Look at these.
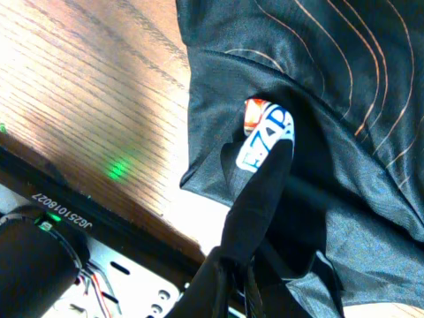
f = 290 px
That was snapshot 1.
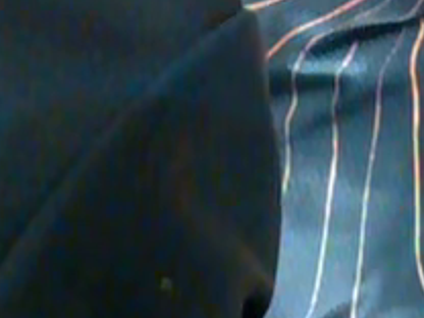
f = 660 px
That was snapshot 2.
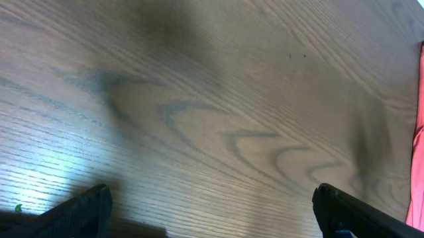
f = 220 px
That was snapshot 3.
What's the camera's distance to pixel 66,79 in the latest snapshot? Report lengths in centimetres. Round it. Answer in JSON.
{"estimate_cm": 24}
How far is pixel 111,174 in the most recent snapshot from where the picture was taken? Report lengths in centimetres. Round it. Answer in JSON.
{"estimate_cm": 26}
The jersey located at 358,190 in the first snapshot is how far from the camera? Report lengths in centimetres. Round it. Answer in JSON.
{"estimate_cm": 15}
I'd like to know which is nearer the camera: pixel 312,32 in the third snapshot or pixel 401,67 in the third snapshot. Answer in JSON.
{"estimate": "pixel 312,32 in the third snapshot"}
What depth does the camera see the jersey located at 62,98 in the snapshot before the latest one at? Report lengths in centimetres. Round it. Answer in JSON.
{"estimate_cm": 12}
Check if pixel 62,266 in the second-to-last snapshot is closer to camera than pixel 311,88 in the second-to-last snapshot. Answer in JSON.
{"estimate": true}
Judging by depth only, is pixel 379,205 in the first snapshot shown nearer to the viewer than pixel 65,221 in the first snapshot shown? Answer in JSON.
{"estimate": true}
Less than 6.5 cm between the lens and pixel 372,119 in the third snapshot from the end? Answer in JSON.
{"estimate": false}
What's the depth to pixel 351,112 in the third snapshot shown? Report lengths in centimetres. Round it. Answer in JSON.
{"estimate_cm": 48}
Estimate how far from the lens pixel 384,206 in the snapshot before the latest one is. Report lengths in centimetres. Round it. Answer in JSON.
{"estimate_cm": 20}
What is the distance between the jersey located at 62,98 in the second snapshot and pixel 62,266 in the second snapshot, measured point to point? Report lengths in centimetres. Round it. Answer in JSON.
{"estimate_cm": 4}
